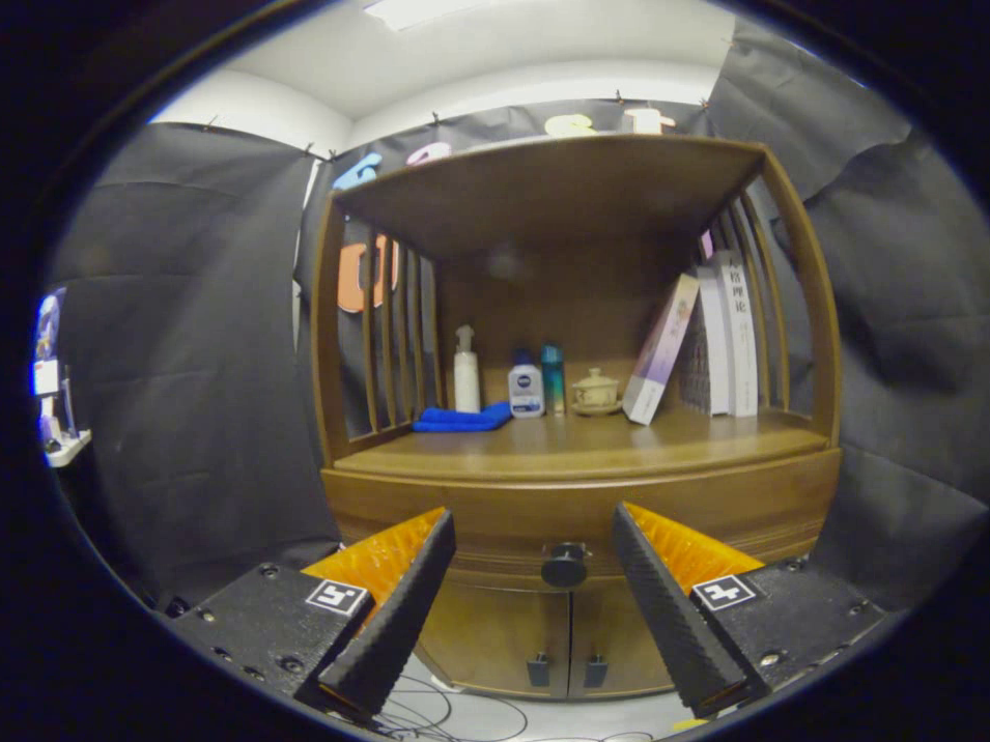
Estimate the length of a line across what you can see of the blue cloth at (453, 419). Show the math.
Real size ≈ 16.0 cm
Endpoints: (413, 423), (510, 414)
Apparent size = sqrt((510 - 413)^2 + (423 - 414)^2) = 97 px
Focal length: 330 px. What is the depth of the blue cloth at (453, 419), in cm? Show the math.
Depth = focal length * real size / apparent size = 330 * 16.0 / 97 = 54.4 cm
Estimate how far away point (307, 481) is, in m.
0.95
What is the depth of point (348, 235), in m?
1.04
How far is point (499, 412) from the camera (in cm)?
56.0
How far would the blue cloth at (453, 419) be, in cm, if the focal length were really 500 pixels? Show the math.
Depth = focal length * real size / apparent size = 500 * 16.0 / 97 = 82.5 cm
